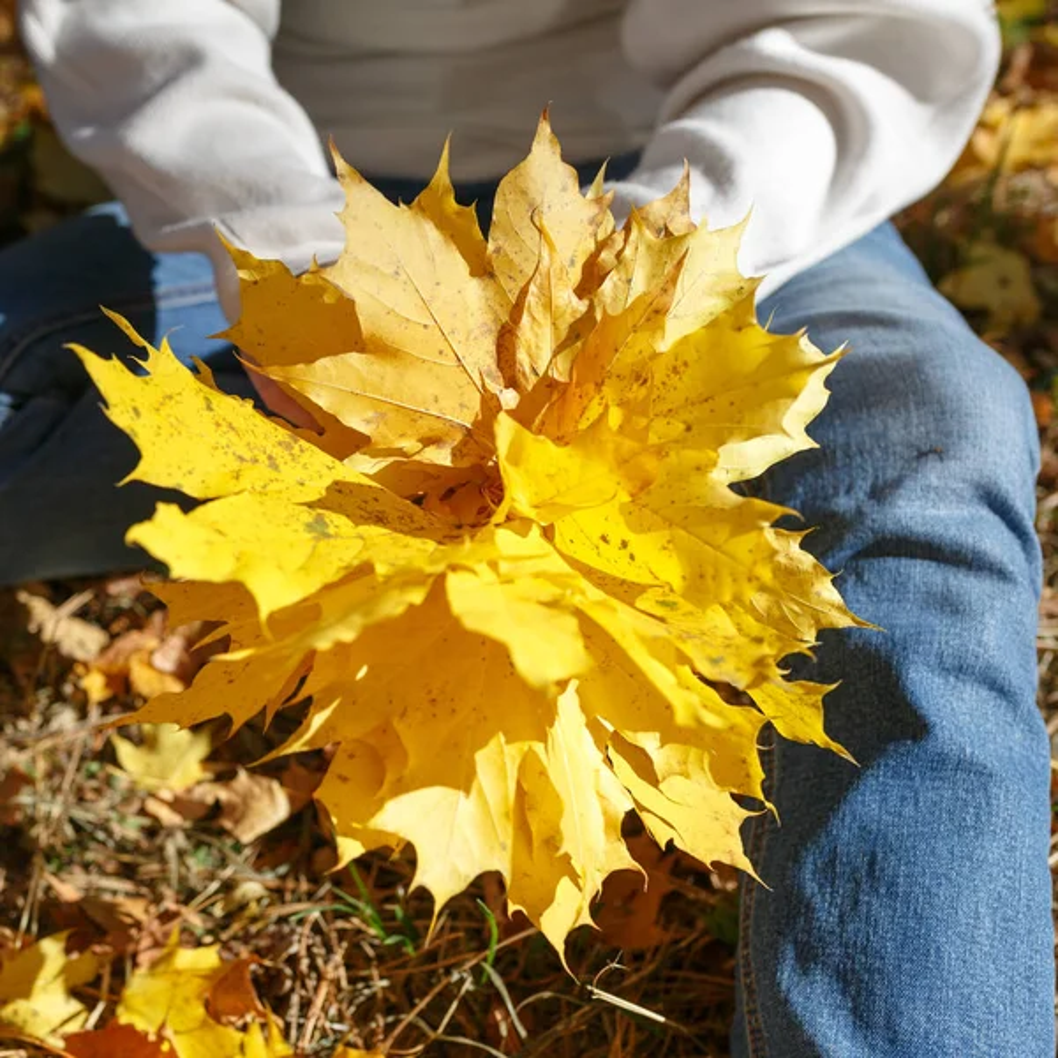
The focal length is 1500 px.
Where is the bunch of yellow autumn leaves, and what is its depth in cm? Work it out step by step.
Position in the image: (496, 533)
Edges: (348, 166), (630, 864)
Size in the image = √((630 − 348)² + (864 − 166)²) = 753 px
Actual size ≈ 28.2 cm
Depth = focal length × actual size / size in the image = 1500 × 28.2 / 753 = 56.2 cm
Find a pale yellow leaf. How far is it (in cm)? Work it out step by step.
Position in the image: (543, 208)
Edges: (514, 300), (545, 113)
Size in the image = √((545 − 514)² + (300 − 113)²) = 190 px
Actual size ≈ 7.4 cm
Depth = focal length × actual size / size in the image = 1500 × 7.4 / 190 = 58.4 cm
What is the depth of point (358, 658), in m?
0.530
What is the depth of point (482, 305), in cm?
58.8
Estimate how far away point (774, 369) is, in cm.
54.9
